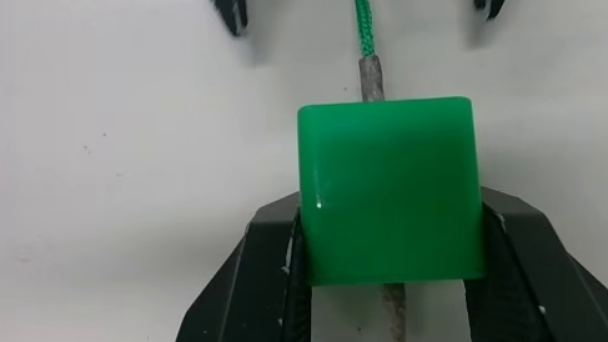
Does the lime green block surpass 0.01 meters in width? Yes or no? Yes.
How far away does the lime green block sit from the point where this was shot? About 0.078 meters.
